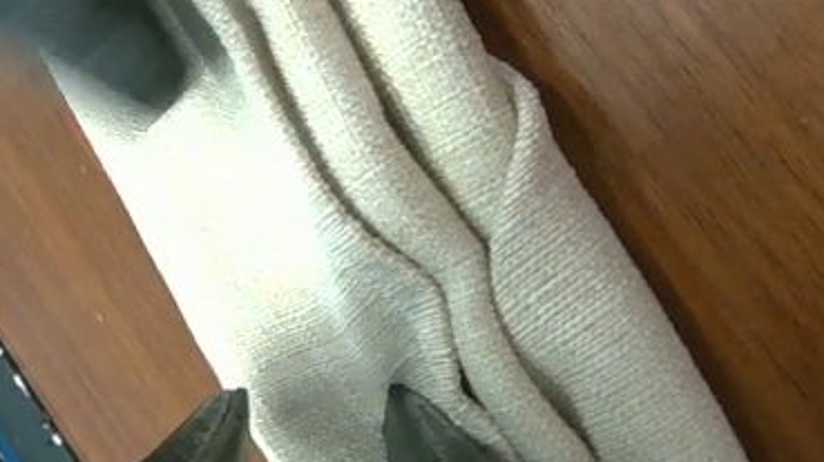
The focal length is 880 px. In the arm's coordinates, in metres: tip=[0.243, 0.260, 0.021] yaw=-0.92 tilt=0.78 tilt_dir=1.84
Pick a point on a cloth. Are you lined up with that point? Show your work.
Cloth: at (360, 208)
Where the gripper would land if lowered vertically: (317, 407)
Gap right in the picture ≈ 0.010 m
Gap up in the picture ≈ 0.043 m
Picture right, in the arm's axes = (cos(yaw), sin(yaw)) = (cos(-0.92), sin(-0.92)) = (0.606, -0.796)
Picture up, in the arm's axes = (-sin(yaw), cos(yaw)) = (0.796, 0.606)
Move = gap right · picture right + gap up · picture up = 0.010 · (0.606, -0.796) + 0.043 · (0.796, 0.606) = (0.040, 0.018) m
New position = tip + move = (0.243, 0.260) + (0.040, 0.018) = (0.283, 0.278) m
Distance to move = √(0.040² + 0.018²) = 0.044 m
Lined up (within 0.02 m)? 0.044 ≥ 0.02, so no
